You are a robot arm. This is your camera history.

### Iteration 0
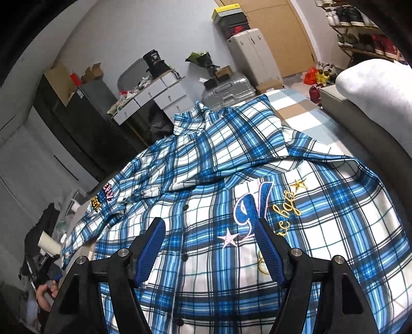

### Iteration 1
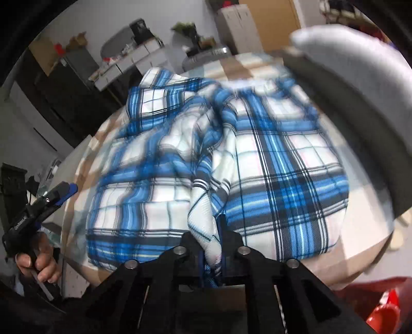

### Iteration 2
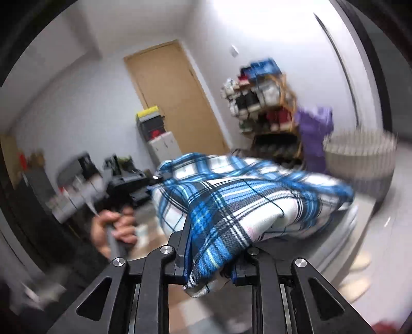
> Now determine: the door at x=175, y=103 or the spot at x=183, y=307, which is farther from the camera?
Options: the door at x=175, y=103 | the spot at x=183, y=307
the door at x=175, y=103
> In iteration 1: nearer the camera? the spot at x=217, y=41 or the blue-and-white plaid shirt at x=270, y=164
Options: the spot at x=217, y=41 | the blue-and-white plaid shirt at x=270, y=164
the blue-and-white plaid shirt at x=270, y=164
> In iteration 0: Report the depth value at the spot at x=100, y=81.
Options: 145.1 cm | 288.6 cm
145.1 cm
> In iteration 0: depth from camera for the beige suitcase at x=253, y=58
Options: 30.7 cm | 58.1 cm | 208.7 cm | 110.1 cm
110.1 cm
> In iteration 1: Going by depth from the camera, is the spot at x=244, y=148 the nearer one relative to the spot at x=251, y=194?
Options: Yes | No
No
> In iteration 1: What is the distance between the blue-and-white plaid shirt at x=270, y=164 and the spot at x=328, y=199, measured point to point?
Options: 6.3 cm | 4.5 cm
6.3 cm
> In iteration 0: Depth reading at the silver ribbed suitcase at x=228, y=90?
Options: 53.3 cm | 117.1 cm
117.1 cm
